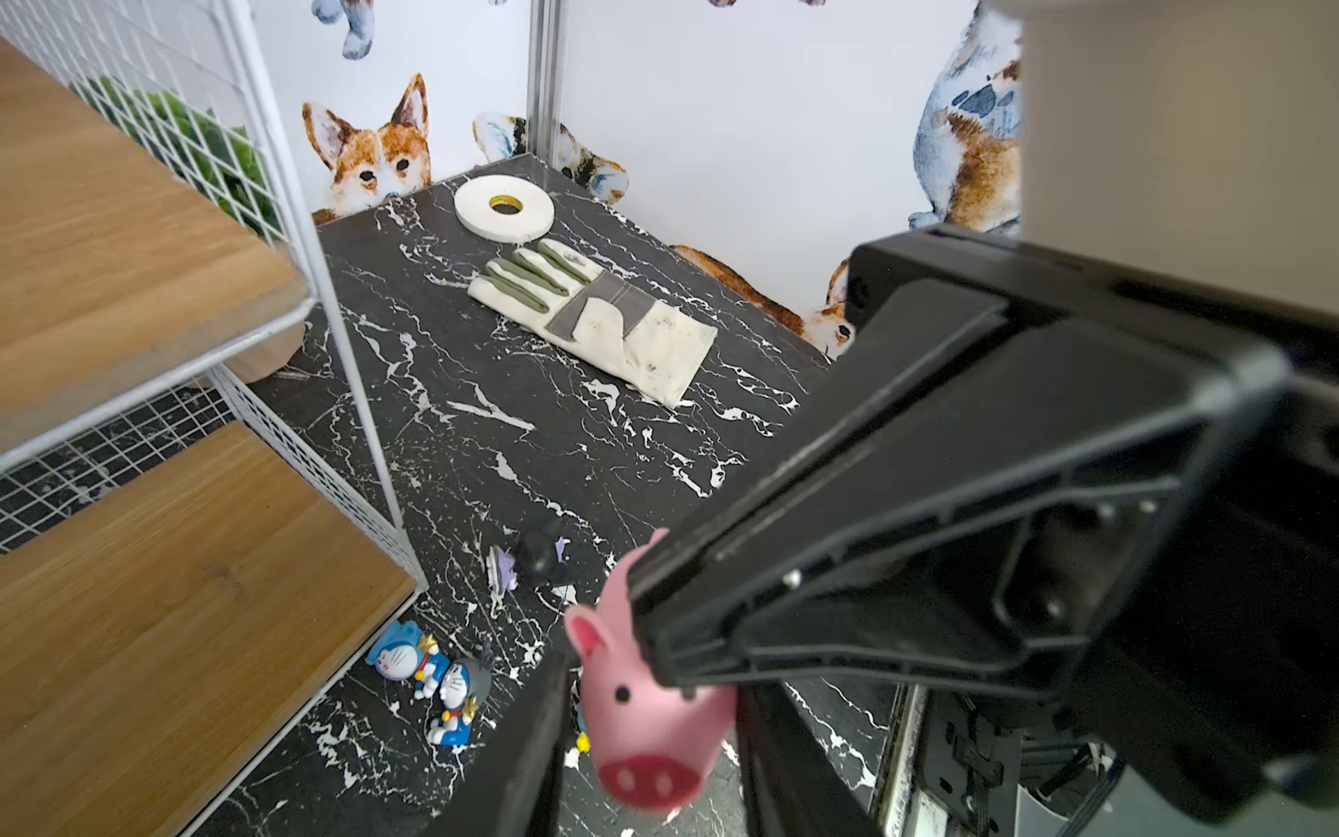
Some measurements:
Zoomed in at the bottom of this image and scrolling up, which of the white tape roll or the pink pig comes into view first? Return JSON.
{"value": "the pink pig"}
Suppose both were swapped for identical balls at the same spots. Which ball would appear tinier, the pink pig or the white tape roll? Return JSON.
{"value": "the white tape roll"}
